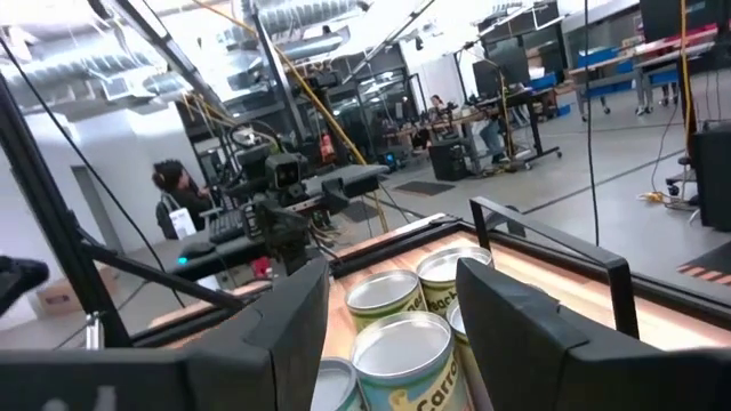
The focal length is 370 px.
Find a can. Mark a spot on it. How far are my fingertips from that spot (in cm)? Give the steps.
Where the fingertips would meet: at (398, 270), depth ≈ 10.9 cm
Can: at (404, 360), depth ≈ 22.0 cm
Forward = object depth - fingertip depth = 22.0 - 10.9 = 11.1 cm
Right of the fingertips ≈ 1.5 cm
Down from the fingertips ≈ 7.3 cm
Distance = sqrt(forward^2 + right^2 + down^2) = sqrt(11.1^2 + 1.5^2 + 7.3^2) = 13.4 cm
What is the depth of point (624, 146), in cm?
394.4
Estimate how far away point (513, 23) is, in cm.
486.4
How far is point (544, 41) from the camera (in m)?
4.810
